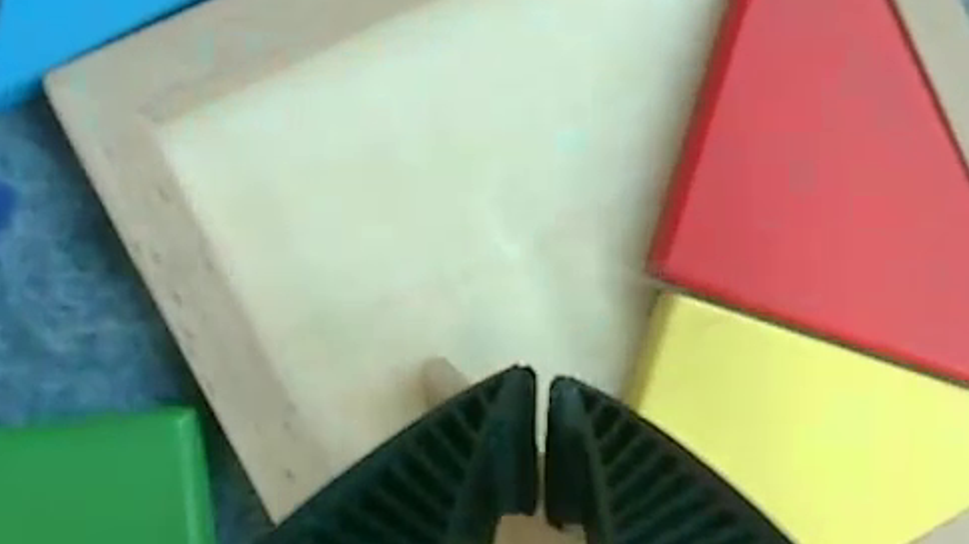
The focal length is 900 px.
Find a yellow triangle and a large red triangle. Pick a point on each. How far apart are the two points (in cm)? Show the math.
Yellow triangle: at (826, 439), depth ~ 13.0 cm
Large red triangle: at (826, 149), depth ~ 13.0 cm
Gap across the image ~ 4.2 cm
Depth gap = 13.0 - 13.0 = 0.0 cm
Straight-line distance = sqrt(gap across the image**2 + depth gap**2) = sqrt(4.2**2 + 0.0**2) = 4.2 cm
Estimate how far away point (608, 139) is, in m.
0.130
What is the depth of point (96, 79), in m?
0.111
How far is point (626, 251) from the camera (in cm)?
13.1
